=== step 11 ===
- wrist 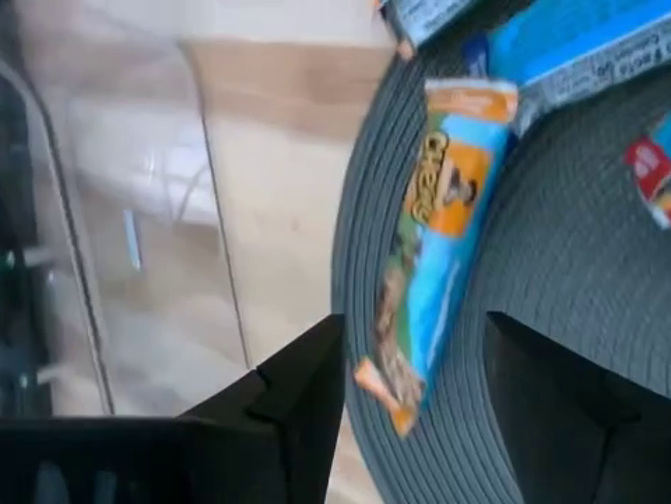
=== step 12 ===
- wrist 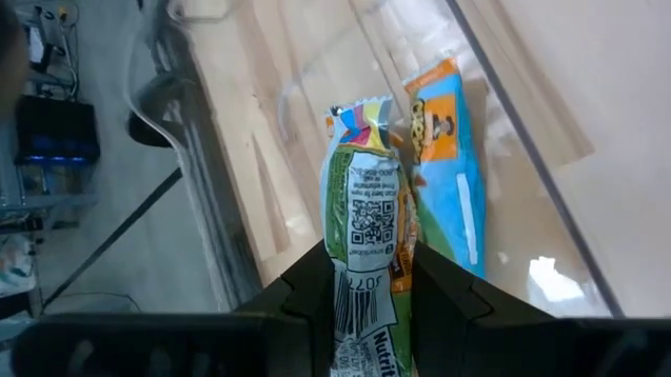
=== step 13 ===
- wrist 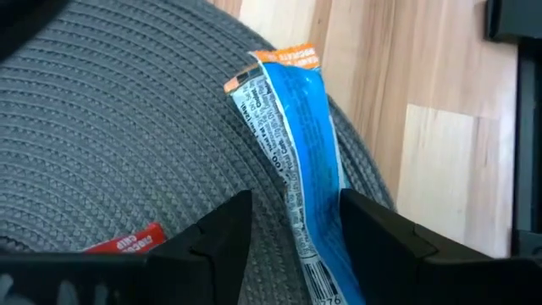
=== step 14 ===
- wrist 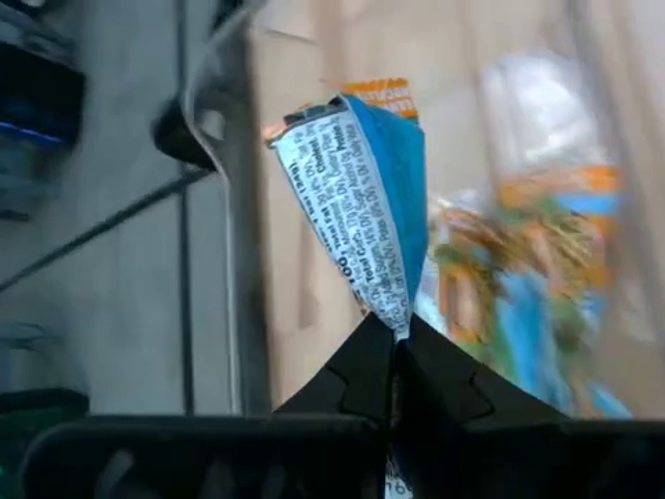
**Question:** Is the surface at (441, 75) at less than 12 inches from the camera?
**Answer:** Yes

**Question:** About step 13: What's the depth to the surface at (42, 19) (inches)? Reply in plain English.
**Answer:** That's 4.8 inches.

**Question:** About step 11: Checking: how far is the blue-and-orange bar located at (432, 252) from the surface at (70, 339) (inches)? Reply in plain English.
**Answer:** About 13.5 inches apart.

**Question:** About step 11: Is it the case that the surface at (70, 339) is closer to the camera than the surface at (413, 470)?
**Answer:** No

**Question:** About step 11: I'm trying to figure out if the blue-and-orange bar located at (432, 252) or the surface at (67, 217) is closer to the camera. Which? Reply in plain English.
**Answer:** The blue-and-orange bar located at (432, 252) sits closer.

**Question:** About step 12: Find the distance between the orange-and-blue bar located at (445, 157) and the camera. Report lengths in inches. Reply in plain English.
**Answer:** Roughly 6.3 inches.

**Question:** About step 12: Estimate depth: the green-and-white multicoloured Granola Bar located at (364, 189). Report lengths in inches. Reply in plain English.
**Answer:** I'd say 3.0 inches.

